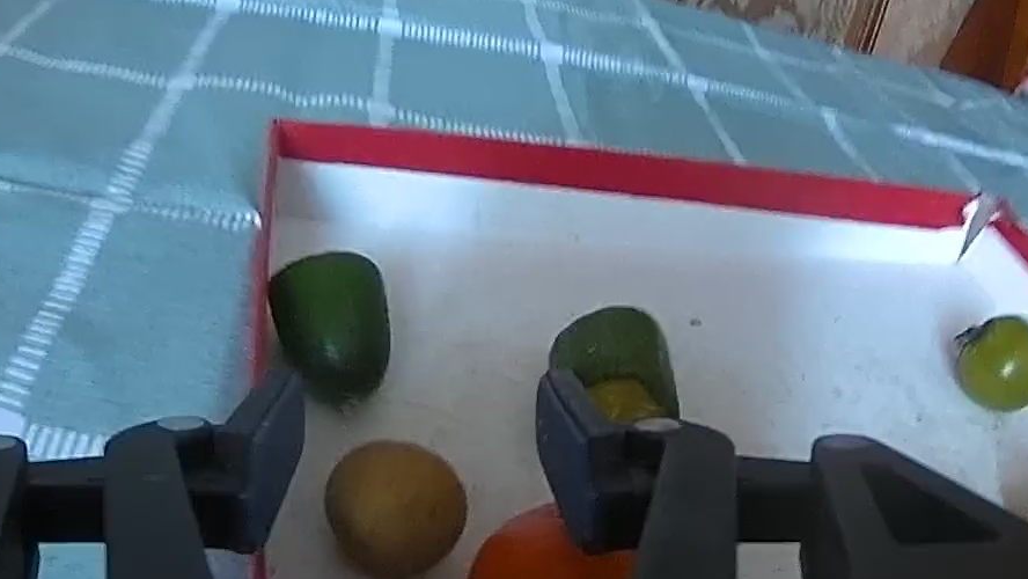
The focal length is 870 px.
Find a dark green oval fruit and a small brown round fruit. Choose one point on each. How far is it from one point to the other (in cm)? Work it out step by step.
Dark green oval fruit: pixel (328, 302), depth ≈ 21.0 cm
Small brown round fruit: pixel (391, 496), depth ≈ 16.4 cm
Offset in the image plane ≈ 3.7 cm
Depth offset = 21.0 - 16.4 = 4.6 cm
Total distance = √(offset in the image plane² + depth offset²) = √(3.7² + 4.6²) = 5.9 cm
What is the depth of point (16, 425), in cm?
18.8
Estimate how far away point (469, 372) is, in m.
0.235
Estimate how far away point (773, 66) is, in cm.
56.1
